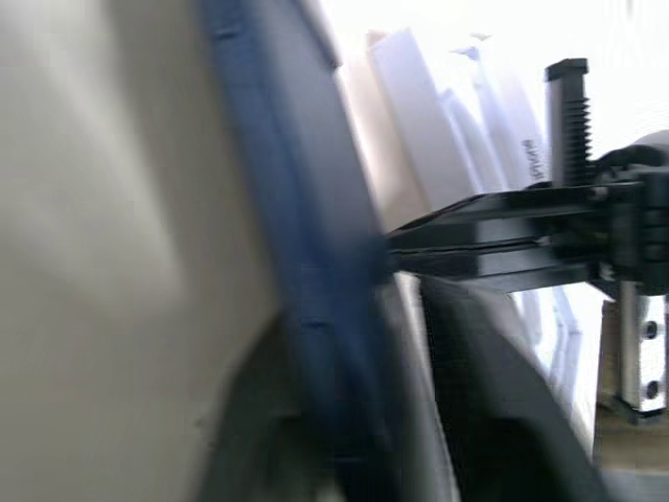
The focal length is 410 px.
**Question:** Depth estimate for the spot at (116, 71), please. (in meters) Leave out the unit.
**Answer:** 0.088

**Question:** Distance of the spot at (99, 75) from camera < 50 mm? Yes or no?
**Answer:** no

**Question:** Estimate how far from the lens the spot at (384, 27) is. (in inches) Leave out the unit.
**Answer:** 7.4

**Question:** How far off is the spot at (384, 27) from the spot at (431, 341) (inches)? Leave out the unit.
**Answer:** 6.5

